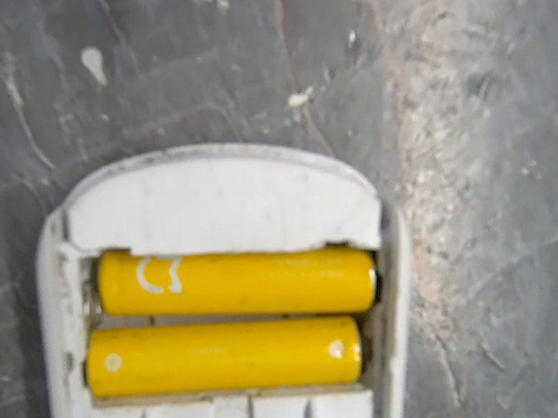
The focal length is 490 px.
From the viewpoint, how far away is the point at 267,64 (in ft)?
0.282

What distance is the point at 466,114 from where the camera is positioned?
0.093 m

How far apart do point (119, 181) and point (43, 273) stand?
0.018 m

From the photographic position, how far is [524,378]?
0.330 ft

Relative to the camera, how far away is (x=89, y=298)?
0.075m

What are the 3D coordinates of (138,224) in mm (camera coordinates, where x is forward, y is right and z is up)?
(72, -22, -2)

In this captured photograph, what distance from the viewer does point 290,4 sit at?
86 millimetres

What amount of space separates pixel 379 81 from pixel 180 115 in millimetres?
35

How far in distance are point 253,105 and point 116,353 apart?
0.045 metres

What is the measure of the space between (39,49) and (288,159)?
0.044 metres

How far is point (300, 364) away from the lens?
77 mm

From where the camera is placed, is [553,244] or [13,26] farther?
[553,244]

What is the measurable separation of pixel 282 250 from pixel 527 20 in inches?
2.27

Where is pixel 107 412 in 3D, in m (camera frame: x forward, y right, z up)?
(0.072, -0.027, -0.030)

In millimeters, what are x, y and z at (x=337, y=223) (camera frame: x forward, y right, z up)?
(78, 9, -2)

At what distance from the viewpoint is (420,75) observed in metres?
0.091

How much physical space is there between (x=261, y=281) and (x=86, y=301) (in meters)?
0.028

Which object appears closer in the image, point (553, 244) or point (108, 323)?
point (108, 323)

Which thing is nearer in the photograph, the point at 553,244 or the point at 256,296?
the point at 256,296

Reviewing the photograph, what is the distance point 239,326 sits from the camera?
78 mm

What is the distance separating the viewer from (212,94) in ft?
0.277
